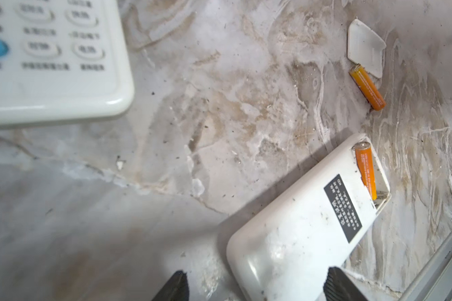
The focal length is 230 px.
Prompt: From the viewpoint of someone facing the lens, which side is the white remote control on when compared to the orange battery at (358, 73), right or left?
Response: Right

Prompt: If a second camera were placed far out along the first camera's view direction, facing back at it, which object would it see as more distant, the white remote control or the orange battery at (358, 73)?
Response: The white remote control

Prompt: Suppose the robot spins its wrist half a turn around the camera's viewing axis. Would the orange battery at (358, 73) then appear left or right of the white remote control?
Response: Left

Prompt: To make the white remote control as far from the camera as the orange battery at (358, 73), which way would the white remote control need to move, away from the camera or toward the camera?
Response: Away from the camera

